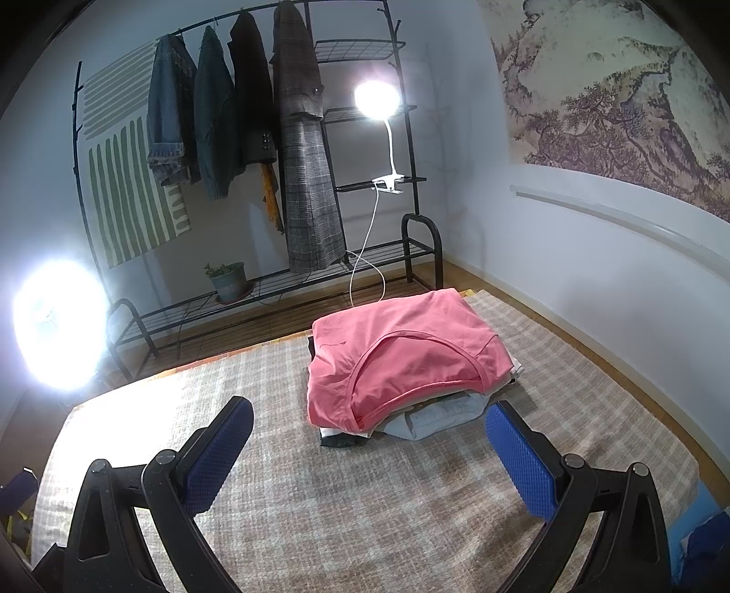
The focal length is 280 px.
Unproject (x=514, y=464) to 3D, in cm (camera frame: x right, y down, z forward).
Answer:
(5.1, 5.1, 7.6)

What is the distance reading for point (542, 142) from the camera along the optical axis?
71.6 centimetres

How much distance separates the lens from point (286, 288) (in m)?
1.065

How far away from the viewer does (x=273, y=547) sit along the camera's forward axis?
0.680 ft

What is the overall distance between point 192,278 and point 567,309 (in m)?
1.787

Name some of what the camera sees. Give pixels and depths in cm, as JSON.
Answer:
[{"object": "beige plaid woven bedcover", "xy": [388, 502], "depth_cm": 25.1}]

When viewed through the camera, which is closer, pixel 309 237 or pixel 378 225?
pixel 309 237

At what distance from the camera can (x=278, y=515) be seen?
24.2 cm

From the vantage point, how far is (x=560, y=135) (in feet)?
2.054

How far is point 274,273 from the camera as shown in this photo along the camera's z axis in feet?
3.943

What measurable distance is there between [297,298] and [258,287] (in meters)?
0.331

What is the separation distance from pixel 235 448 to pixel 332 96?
142.1 cm

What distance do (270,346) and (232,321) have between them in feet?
2.979

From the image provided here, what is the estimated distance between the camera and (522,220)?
99.3cm

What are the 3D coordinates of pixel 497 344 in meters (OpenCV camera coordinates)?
(0.171, 0.038, 0.339)

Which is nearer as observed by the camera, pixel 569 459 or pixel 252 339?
pixel 569 459

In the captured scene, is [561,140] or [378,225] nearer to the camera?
[561,140]

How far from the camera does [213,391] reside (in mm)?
432
